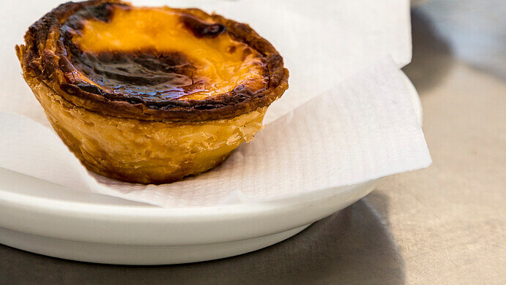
Of the caramelized custard top and the white ceramic plate seen at x=65, y=207, which has the smaller depth?

The white ceramic plate.

length the caramelized custard top please
Report lengths in inches.

Around 2.3 inches.

Work out how long the custard tart is. Report lengths in inches.

Around 2.7 inches.

Need depth of the custard tart from the camera. Report lengths in inches.

Around 14.9 inches.

What is the true 3D distance from the custard tart seen at x=149, y=86 to the caramelized custard top seen at x=158, y=53 (inches)?

Around 0.8 inches.

